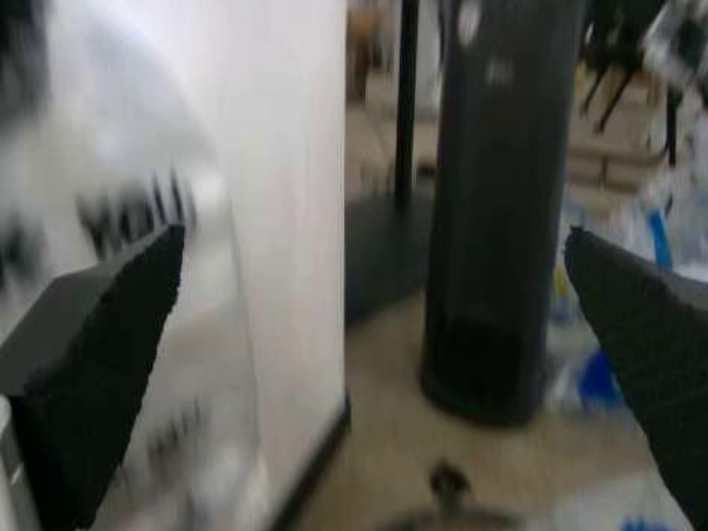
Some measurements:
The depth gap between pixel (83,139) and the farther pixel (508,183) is 0.471 m.
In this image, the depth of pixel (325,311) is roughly 0.754 m.
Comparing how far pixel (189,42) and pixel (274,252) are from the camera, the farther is pixel (274,252).
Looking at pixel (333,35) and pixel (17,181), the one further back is pixel (333,35).
